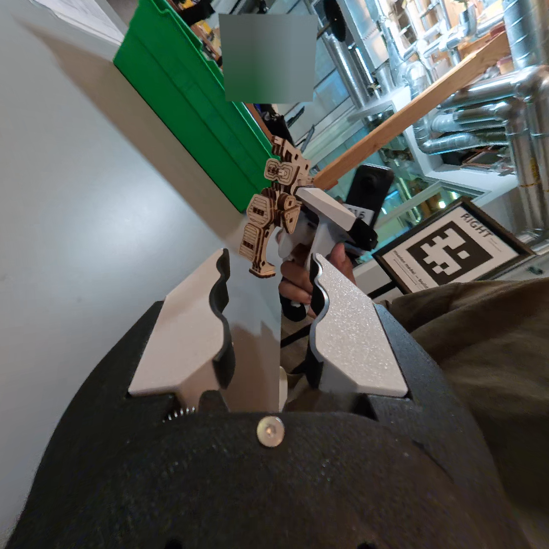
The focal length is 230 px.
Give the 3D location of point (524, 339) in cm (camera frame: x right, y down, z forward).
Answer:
(26.8, 7.0, 24.7)

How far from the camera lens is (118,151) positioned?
0.729 ft

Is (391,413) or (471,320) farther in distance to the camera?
(471,320)

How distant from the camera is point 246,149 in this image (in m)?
0.359

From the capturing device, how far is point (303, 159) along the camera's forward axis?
0.490 ft

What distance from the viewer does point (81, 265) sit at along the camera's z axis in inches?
5.34

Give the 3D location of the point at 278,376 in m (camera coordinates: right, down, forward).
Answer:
(0.004, 0.106, 0.241)

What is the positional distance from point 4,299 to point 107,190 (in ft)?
0.383

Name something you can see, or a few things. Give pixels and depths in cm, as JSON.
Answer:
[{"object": "wooden model", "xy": [267, 226], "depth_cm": 14.5}, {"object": "framed marker sign", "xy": [445, 255], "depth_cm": 67.9}, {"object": "grey table", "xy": [74, 208], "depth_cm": 15.2}, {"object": "green bin", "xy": [184, 98], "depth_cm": 33.1}]

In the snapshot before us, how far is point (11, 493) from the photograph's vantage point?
0.251 ft

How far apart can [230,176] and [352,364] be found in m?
0.382

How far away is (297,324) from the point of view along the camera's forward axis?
185.0 centimetres

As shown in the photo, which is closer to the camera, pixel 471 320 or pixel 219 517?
pixel 219 517

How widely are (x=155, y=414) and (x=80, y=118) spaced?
0.881 feet

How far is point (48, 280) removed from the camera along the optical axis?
118 mm

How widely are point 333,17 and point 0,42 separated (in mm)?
3341

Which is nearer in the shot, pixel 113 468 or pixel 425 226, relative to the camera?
pixel 113 468

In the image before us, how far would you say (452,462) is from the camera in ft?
0.160
